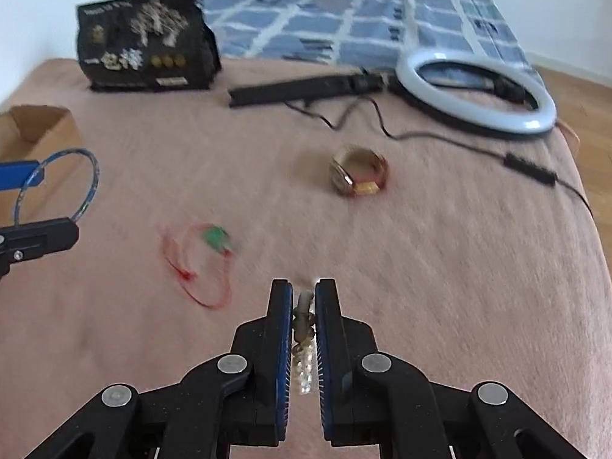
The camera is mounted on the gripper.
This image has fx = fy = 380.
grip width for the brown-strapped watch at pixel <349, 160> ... 5.7 cm
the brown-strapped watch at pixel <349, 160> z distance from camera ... 38.6 cm
